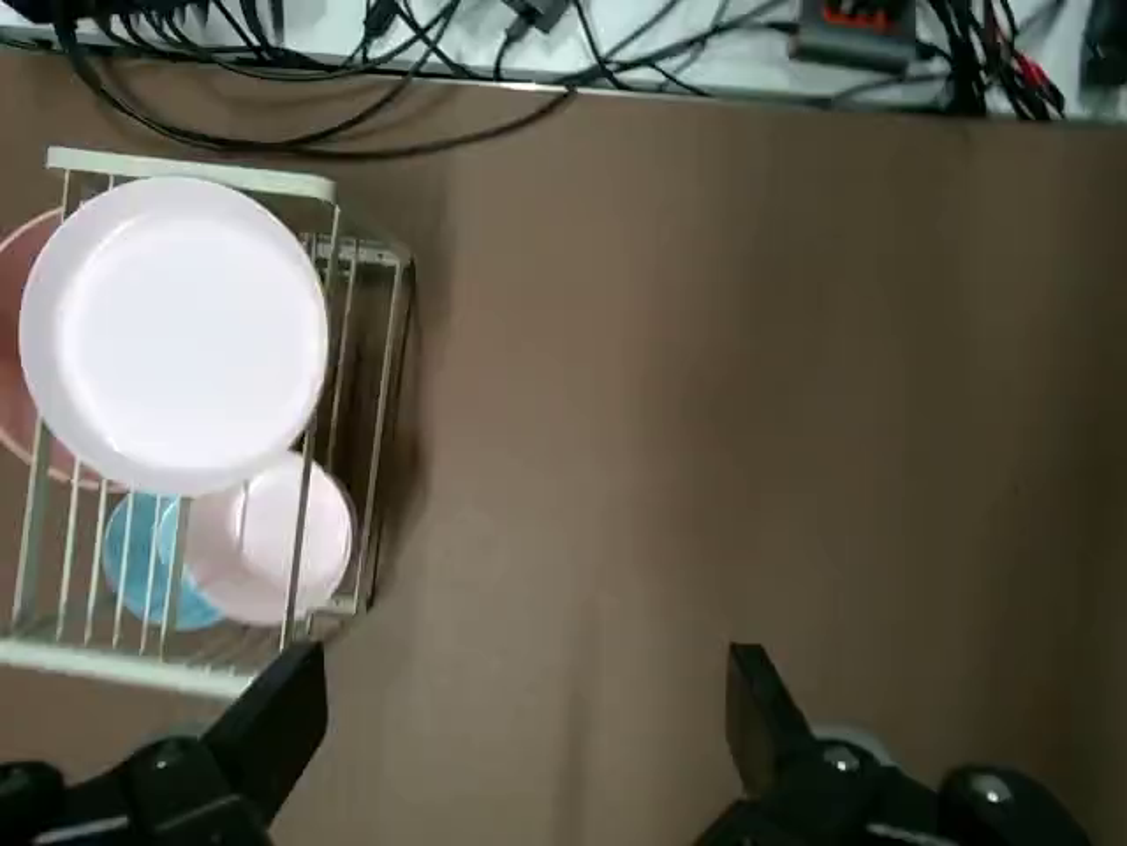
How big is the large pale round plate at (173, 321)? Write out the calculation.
Actual span ≈ 18.2 cm
Edges: (173, 178), (173, 494)
Span in the image = 494 − 178 = 316 px
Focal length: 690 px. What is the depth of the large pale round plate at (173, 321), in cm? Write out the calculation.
Depth = focal length × actual span / span in the image = 690 × 18.2 / 316 = 39.7 cm
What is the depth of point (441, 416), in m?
0.578
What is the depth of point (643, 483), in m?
0.569
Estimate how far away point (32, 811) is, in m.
0.090
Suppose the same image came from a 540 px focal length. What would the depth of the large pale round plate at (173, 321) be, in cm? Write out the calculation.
Depth = focal length × actual span / span in the image = 540 × 18.2 / 316 = 31.1 cm
